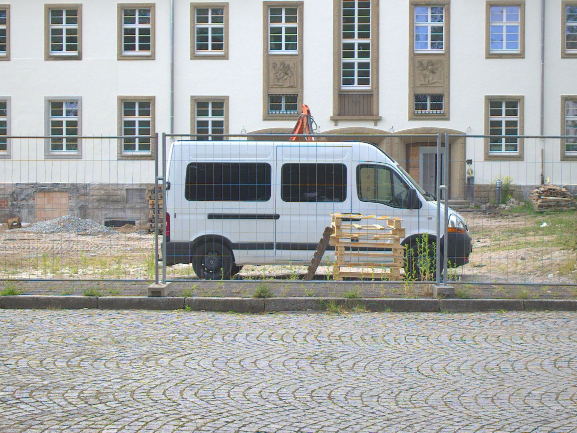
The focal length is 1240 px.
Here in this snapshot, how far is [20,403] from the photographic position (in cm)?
825

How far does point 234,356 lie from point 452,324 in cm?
376

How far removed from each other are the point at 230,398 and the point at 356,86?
137 ft

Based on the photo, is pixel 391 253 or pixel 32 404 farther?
pixel 391 253

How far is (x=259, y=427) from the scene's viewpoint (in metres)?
7.51

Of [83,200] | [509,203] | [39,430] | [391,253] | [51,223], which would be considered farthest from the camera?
[83,200]

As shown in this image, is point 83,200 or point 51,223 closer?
point 51,223

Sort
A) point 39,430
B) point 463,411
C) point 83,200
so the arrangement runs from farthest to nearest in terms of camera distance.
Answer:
point 83,200 → point 463,411 → point 39,430

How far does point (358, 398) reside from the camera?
856cm

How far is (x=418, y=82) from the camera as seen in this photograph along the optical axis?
49.0 metres

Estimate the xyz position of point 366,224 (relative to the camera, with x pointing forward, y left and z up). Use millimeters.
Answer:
(20799, -1322, -144)

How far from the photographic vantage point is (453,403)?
847 centimetres

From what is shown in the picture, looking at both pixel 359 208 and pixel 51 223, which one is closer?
pixel 359 208

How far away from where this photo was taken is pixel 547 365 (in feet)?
32.7

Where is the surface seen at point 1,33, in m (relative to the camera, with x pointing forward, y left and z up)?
(50.25, 11.67, 7.42)

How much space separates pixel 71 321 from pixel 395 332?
11.6 ft

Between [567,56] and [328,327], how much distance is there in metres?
37.9

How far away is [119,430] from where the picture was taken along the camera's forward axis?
7331mm

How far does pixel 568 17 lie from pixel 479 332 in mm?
38172

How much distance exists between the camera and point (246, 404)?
26.5ft

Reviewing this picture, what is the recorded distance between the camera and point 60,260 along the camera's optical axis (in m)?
27.3

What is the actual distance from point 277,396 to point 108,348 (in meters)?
2.91

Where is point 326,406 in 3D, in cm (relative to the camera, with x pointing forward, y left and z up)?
(813, -25, -124)
